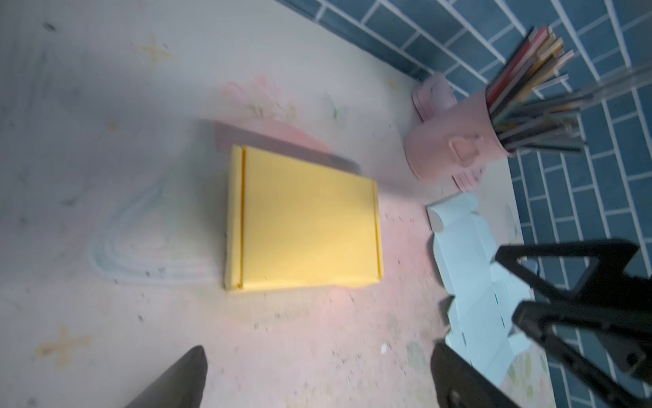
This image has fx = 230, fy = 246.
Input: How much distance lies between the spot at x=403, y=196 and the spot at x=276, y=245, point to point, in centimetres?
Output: 24.4 cm
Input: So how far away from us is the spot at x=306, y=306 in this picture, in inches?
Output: 9.4 in
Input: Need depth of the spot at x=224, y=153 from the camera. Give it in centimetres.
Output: 22.0 cm
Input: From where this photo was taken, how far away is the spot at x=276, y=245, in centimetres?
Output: 18.4 cm
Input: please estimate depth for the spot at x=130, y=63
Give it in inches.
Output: 7.5 in
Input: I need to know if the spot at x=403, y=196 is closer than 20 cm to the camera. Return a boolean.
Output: false
